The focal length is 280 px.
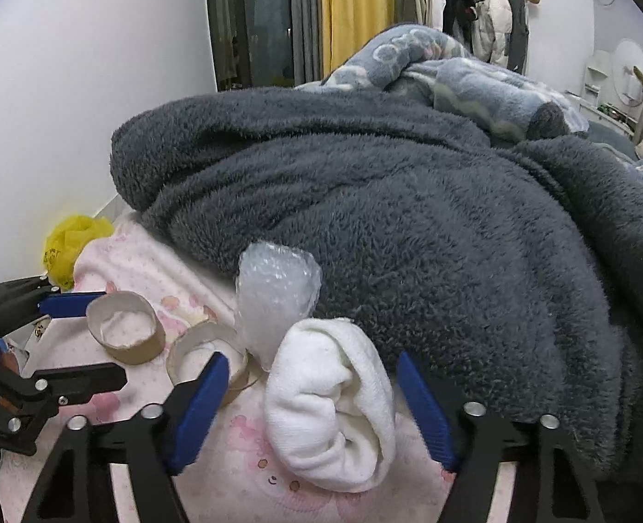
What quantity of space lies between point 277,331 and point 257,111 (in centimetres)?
18.6

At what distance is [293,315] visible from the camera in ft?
0.39

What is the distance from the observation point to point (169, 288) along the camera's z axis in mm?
190

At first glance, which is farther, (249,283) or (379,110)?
(379,110)

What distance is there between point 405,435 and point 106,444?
13.4cm

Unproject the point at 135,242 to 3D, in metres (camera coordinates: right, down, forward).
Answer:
(-0.174, -0.021, 0.224)

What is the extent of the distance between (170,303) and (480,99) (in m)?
0.43

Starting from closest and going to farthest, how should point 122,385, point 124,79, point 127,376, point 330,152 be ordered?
point 122,385, point 127,376, point 330,152, point 124,79

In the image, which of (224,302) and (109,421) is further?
(224,302)

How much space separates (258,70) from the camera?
73.94 inches

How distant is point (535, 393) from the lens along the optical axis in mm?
89

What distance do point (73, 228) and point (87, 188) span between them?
0.27 m

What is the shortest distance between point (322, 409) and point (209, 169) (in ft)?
0.61

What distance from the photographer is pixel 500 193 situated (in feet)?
0.47

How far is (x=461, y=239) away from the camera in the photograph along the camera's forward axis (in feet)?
0.41

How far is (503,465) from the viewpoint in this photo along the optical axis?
3.98 inches

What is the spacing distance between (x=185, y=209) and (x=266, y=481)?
189 mm

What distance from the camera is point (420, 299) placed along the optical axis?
11.6 centimetres

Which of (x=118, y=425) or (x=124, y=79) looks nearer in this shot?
(x=118, y=425)

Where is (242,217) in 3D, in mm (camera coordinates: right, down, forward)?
(-49, -28, 170)

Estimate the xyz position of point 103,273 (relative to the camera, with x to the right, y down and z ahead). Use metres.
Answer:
(-0.193, 0.008, 0.198)

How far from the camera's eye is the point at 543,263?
113 millimetres

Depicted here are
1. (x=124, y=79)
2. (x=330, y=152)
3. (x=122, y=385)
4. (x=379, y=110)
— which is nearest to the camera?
(x=122, y=385)
